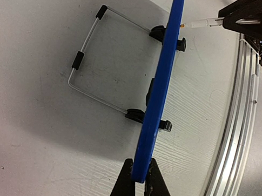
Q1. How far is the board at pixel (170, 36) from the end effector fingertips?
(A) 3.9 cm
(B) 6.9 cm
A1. B

